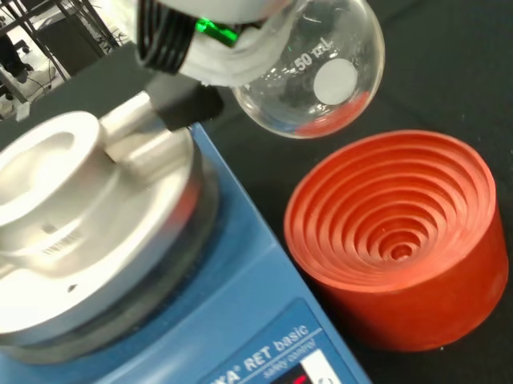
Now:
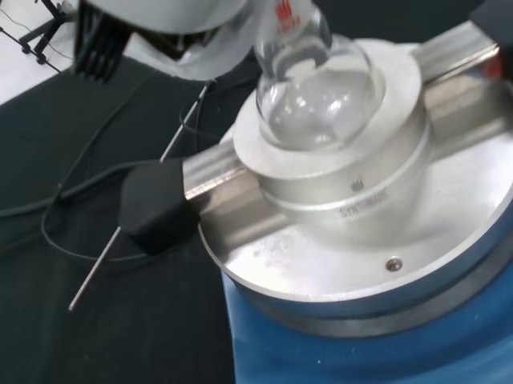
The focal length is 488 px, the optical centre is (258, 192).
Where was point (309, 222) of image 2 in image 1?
[27, 264]
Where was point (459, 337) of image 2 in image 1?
[149, 344]
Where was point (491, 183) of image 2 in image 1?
[156, 211]
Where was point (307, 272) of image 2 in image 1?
[14, 308]
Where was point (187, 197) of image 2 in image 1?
out of view
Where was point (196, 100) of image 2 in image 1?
hidden
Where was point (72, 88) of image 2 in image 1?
out of view
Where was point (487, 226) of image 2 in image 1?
[143, 245]
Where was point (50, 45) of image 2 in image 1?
out of view
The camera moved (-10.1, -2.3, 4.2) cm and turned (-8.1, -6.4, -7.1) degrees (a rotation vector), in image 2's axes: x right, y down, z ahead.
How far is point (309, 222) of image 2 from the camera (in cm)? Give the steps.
In image 1: (27, 264)
Lens distortion: small
Without the rotation = (27, 264) rotated by (8.1, 6.4, 7.1) degrees = (89, 169)
Parallax in x = 89 - 309 = -220 px
Pixels from centre = 89 - 258 = -169 px
Depth = (focal length * move right - pixels from centre * move ahead) / parallax = (488 * (-10.1) - (-169) * 4.2) / (-220) = (-4928.8 - (-709.8)) / (-220) = -4219 / (-220) = 19.2 cm
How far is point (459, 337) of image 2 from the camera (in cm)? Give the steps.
In image 1: (149, 344)
Lens distortion: small
Without the rotation = (149, 344) rotated by (8.1, 6.4, 7.1) degrees = (195, 259)
Parallax in x = 195 - 459 = -264 px
Pixels from centre = 195 - 258 = -63 px
Depth = (focal length * move right - pixels from centre * move ahead) / parallax = (488 * (-10.1) - (-63) * 4.2) / (-264) = (-4928.8 - (-264.6)) / (-264) = -4664.2 / (-264) = 17.7 cm
